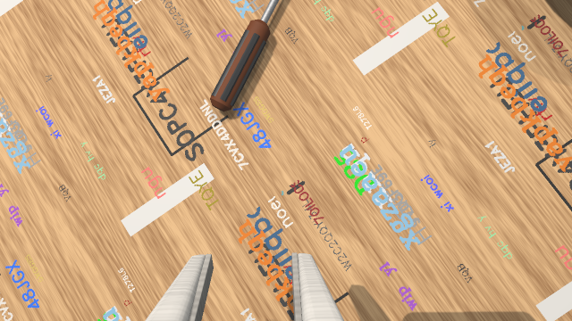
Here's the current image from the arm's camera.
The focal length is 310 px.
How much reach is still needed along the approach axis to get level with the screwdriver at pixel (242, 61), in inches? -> 4.1
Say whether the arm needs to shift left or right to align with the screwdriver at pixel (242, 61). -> left
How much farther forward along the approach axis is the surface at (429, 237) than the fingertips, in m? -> 0.052
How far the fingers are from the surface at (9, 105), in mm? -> 206
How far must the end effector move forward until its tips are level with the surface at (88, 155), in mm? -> 95
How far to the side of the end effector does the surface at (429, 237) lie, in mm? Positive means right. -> 97
